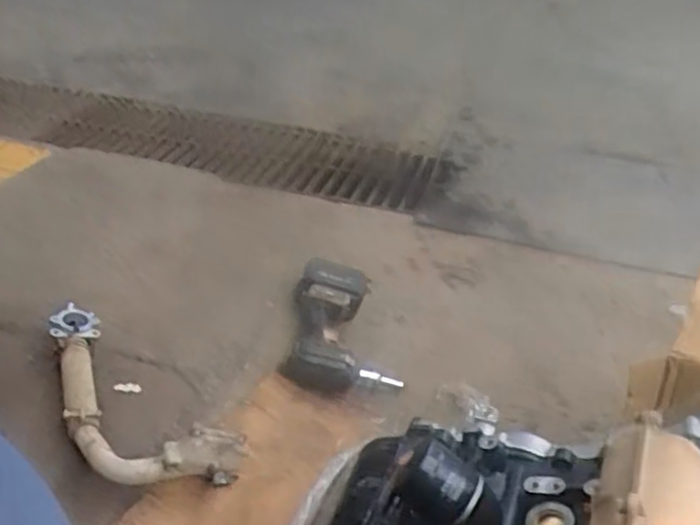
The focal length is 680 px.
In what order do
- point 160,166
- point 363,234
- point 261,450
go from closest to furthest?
point 261,450 → point 363,234 → point 160,166

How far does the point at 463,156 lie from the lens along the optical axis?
2.01m

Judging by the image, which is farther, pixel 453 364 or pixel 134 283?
pixel 134 283

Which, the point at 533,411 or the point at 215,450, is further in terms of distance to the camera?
the point at 533,411

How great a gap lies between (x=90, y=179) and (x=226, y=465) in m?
1.24

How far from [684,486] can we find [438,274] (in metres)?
1.01

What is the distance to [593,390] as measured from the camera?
3.699ft

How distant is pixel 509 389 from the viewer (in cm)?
117.7

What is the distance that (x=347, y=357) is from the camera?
1.16 m

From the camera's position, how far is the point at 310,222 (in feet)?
5.53

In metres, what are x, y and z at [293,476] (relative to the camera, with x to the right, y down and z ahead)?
(-0.083, 0.315, 1.001)

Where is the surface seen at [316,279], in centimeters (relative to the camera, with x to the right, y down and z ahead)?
(-6.5, 3.3, 132.3)

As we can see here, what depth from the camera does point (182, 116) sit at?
230.7 centimetres

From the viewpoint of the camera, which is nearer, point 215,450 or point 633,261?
point 215,450

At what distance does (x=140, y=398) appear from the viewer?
3.606ft

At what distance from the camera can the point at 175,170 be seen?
184.4 centimetres

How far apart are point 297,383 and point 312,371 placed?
1.25 inches

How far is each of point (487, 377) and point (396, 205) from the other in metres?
0.69

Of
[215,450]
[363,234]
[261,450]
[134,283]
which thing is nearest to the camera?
[215,450]

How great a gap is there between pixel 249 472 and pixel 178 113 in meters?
1.63

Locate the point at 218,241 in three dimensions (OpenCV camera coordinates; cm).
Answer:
(-29.2, -4.8, 151.6)

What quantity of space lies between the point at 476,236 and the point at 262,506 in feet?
2.92

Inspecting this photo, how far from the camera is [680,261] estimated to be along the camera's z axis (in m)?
1.47
